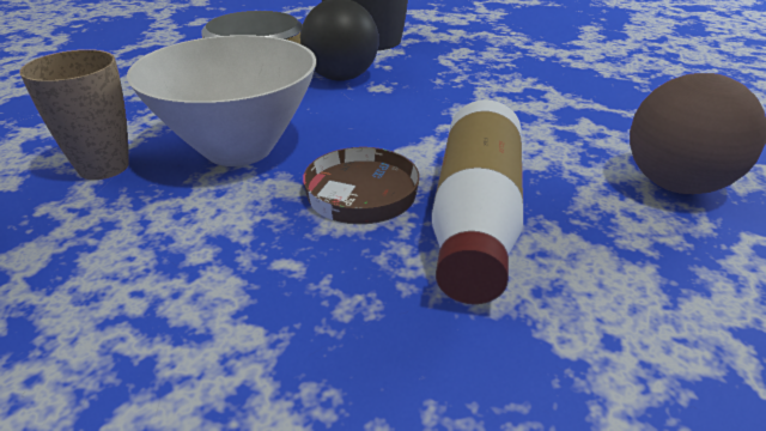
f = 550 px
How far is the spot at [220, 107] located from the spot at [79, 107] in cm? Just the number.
8
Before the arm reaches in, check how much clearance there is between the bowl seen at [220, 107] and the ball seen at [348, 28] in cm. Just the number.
6
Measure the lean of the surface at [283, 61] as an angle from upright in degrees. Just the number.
26
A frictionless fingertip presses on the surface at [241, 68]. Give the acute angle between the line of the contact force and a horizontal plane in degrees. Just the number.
29
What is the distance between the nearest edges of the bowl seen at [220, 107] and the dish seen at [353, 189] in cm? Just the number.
3
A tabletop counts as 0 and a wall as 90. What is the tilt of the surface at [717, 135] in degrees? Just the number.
64
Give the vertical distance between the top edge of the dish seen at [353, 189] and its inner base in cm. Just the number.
1
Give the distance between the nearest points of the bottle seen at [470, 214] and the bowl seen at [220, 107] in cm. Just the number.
9
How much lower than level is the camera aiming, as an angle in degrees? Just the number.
36
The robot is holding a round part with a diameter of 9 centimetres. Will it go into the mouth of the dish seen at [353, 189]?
No
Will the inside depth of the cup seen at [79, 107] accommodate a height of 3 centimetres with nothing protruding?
Yes
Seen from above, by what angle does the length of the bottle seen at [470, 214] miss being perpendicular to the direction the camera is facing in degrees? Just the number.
79
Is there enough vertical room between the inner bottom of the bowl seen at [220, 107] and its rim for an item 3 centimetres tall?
Yes
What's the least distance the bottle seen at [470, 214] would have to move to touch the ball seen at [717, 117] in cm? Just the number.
6
